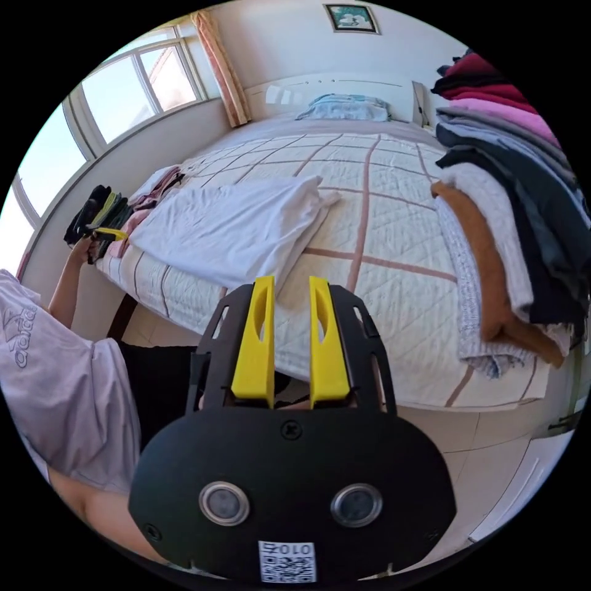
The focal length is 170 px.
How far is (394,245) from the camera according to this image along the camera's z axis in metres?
0.226

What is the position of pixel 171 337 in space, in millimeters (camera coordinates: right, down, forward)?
(-794, 227, 918)

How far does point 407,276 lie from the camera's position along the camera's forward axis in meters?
0.201

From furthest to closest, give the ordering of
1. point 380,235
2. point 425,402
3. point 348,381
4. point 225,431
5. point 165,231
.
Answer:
1. point 165,231
2. point 380,235
3. point 425,402
4. point 348,381
5. point 225,431

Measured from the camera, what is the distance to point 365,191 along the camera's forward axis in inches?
11.98

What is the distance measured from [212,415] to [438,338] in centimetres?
23.0

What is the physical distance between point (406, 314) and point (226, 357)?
19.8cm

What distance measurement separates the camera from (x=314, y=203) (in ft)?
0.898

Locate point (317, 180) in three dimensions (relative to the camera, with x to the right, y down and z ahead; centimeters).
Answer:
(3.9, -22.4, 27.0)

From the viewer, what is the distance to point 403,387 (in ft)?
0.576

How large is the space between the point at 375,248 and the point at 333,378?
222mm

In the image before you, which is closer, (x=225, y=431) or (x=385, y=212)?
(x=225, y=431)

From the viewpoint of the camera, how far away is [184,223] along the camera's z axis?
1.150 ft

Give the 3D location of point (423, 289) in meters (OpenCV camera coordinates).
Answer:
(0.165, -0.017, 0.188)

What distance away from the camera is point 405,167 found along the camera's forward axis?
0.350m

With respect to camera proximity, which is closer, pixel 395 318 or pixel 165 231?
pixel 395 318

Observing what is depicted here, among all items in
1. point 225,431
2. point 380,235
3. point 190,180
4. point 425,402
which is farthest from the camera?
point 190,180

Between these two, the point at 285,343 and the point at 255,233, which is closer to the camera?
the point at 285,343

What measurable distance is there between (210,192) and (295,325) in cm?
44.9

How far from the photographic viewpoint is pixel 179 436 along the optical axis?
0.038 metres

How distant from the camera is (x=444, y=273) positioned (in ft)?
0.622

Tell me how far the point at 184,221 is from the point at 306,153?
18.07 inches
